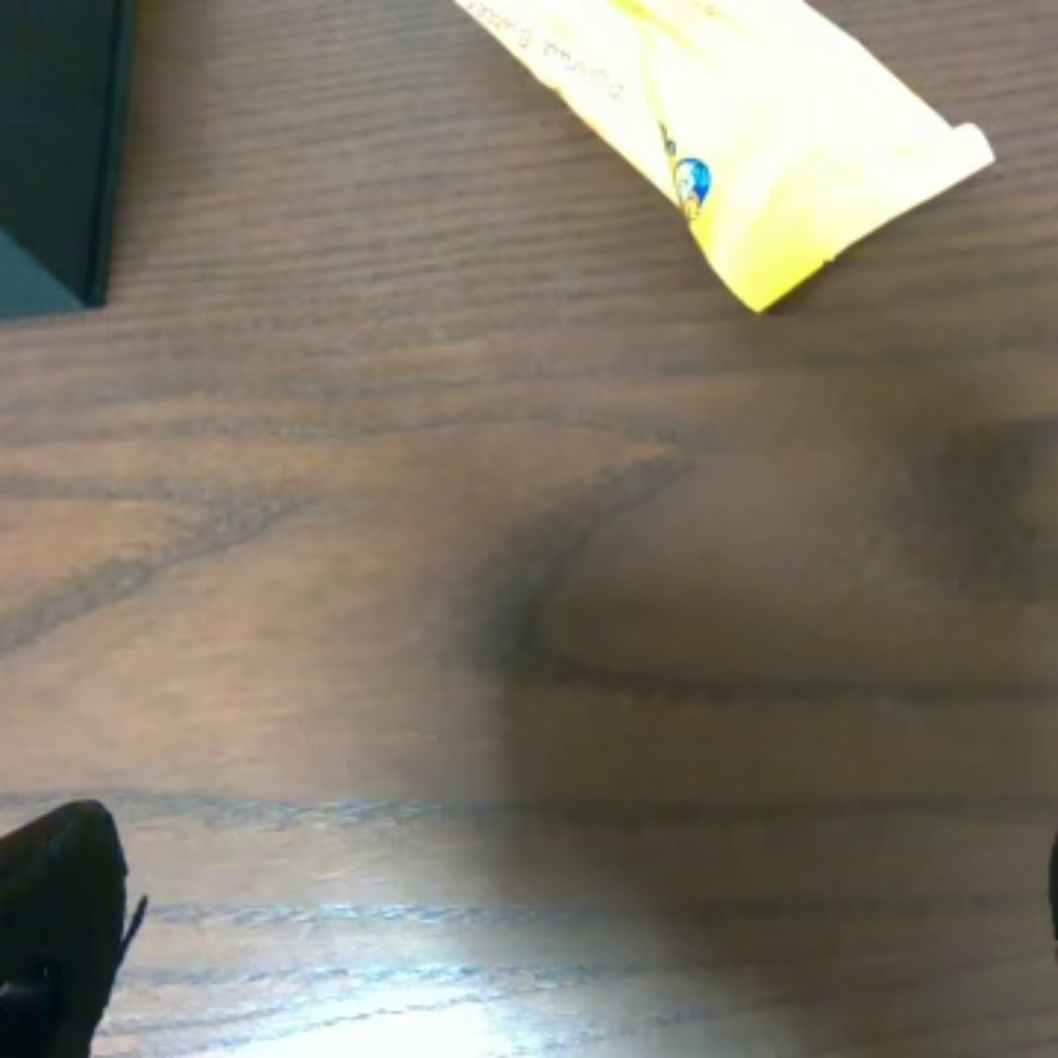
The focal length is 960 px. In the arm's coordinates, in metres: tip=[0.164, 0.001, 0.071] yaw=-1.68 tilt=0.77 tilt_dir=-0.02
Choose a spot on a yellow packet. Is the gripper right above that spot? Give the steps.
Yellow packet: at (774, 130)
Where the gripper would land: (613, 867)
Error right in the image ~ 0.034 m
Error up in the image ~ 0.137 m
Image right, in the arm's axes = (cos(yaw), sin(yaw)) = (cos(-1.68), sin(-1.68)) = (-0.109, -0.994)
Image up, in the arm's axes = (-sin(yaw), cos(yaw)) = (0.994, -0.109)
Move = error right * image right + error up * image up = 0.034 * (-0.109, -0.994) + 0.137 * (0.994, -0.109) = (0.132, -0.049) m
Goal = tip + move = (0.164, 0.001) + (0.132, -0.049) = (0.296, -0.048) m
Length of the move = sqrt(0.132**2 + (-0.049)**2) = 0.141 m
Lined up (within 0.02 m)? 0.141 >= 0.02, so no
